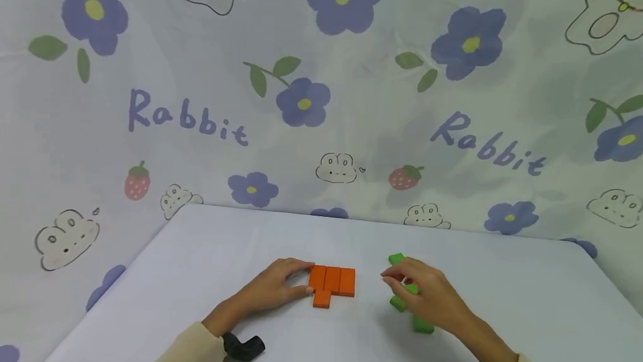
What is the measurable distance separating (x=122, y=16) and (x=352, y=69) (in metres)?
0.365

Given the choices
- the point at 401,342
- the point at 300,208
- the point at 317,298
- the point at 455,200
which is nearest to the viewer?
the point at 401,342

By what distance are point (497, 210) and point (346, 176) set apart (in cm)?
37.0

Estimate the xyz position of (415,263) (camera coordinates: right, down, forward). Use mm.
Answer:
(143, 141, 435)

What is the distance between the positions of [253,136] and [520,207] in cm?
62.7

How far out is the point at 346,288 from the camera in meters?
0.545

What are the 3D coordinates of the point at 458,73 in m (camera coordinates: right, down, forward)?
(0.241, -0.208, 0.505)

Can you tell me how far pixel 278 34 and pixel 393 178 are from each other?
15.22 inches

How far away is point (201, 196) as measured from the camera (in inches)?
29.77

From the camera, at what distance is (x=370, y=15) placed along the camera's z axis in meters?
0.483

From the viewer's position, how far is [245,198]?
0.741m

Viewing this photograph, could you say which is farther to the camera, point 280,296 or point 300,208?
point 300,208

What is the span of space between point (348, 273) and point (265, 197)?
29.6cm

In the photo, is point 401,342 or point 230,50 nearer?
point 401,342

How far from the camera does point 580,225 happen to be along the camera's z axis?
648 mm

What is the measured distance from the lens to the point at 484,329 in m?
0.357

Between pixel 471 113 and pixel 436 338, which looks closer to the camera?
pixel 436 338

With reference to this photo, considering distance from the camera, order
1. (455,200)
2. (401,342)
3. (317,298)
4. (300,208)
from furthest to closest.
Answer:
(300,208)
(455,200)
(317,298)
(401,342)

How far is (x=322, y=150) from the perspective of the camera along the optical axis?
0.640 m

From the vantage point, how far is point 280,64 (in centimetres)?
53.7

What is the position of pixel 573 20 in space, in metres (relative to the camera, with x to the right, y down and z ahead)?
(0.385, -0.274, 0.433)

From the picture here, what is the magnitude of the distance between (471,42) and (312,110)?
30.0cm

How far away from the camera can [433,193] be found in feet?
2.199
